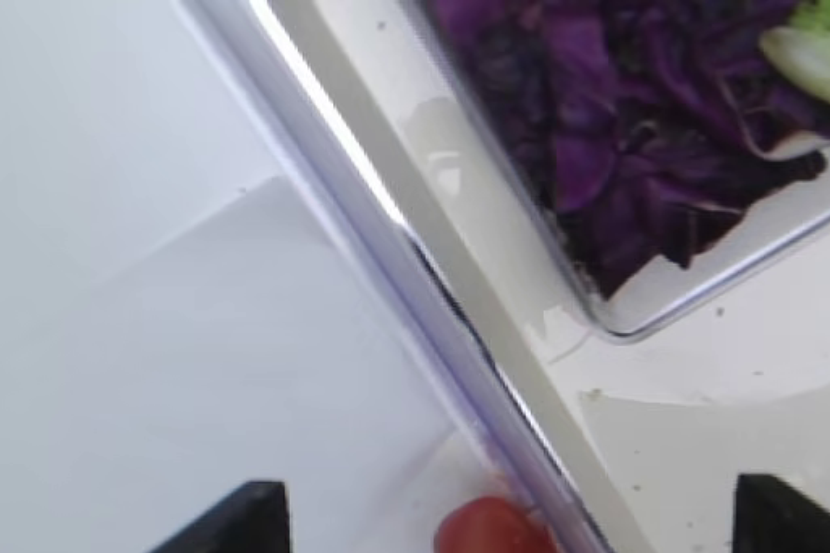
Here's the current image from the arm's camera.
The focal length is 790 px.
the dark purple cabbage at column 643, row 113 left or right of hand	Right.
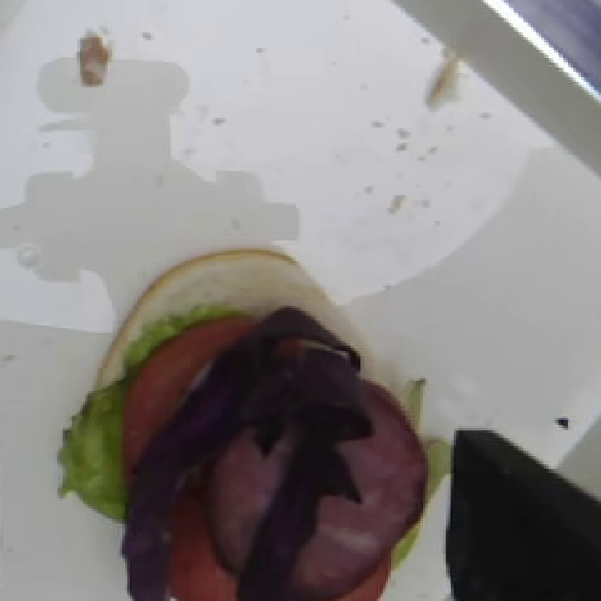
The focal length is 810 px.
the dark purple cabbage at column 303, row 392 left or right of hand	Right.
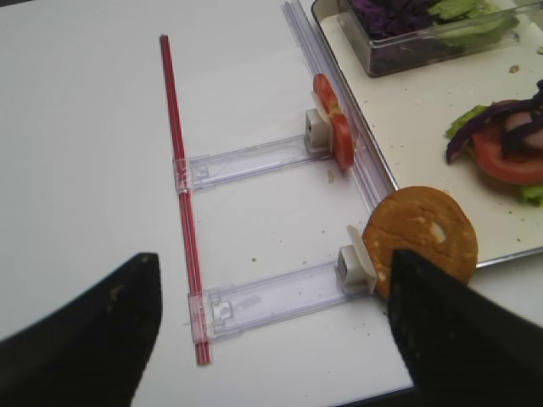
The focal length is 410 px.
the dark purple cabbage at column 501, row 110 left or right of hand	Right.
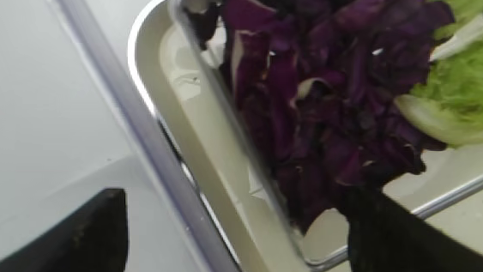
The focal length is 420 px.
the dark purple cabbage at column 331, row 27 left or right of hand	Right.
